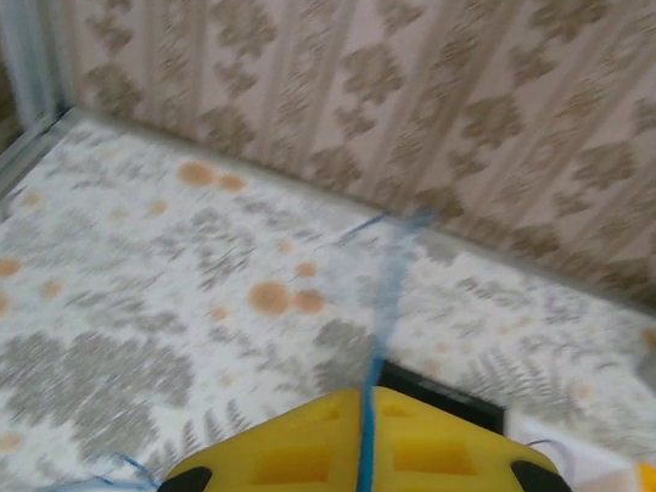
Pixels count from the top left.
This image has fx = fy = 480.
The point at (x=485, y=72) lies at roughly 46.9 cm from the camera.
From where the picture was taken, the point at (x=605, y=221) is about 57.1 cm away.
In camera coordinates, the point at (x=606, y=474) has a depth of 38.9 cm.
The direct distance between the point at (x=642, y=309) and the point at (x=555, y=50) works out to 40.1 cm.
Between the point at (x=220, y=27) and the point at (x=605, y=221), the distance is 50.4 cm.
